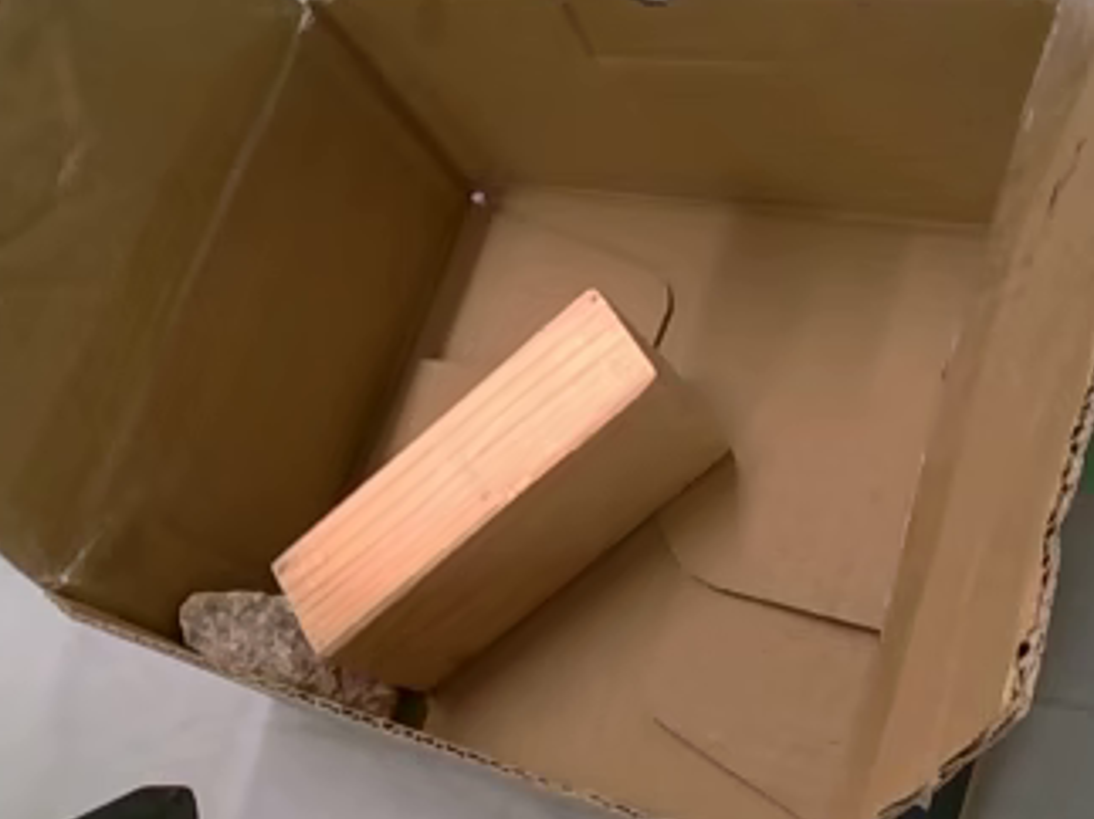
1. So how long's the wooden block at (580, 434)?
A) 76 millimeters B) 122 millimeters
B)
